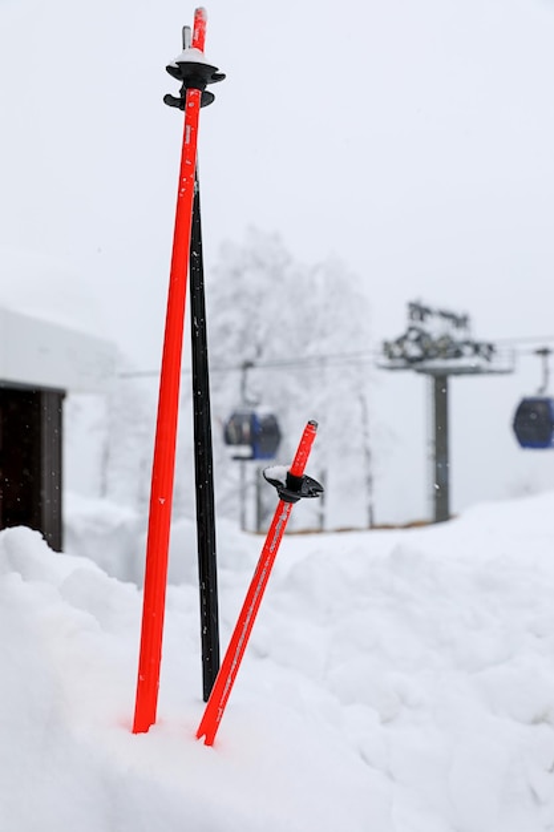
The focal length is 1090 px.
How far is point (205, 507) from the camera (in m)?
1.226
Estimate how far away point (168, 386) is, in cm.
113.8
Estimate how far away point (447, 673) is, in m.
1.764
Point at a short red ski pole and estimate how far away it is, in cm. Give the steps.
Position in the image: (258, 581)
Endpoints: (205, 743), (314, 421)
Apparent size = √((314 − 205)² + (743 − 421)²) = 340 px
True size ≈ 35.3 cm
Distance from the camera = focal length × true size ÷ apparent size = 1090 × 35.3 ÷ 340 = 113.2 cm
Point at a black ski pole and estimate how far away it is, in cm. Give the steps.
Position in the image: (202, 463)
Endpoints: (198, 184), (206, 698)
Apparent size = √((206 − 198)² + (698 − 184)²) = 514 px
True size ≈ 57.9 cm
Distance from the camera = focal length × true size ÷ apparent size = 1090 × 57.9 ÷ 514 = 122.8 cm
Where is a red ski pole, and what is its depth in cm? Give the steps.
Position in the image: (170, 380)
Endpoints: (144, 731), (197, 8)
Apparent size = √((197 − 144)² + (731 − 8)²) = 725 px
True size ≈ 75.5 cm
Distance from the camera = focal length × true size ÷ apparent size = 1090 × 75.5 ÷ 725 = 113.5 cm
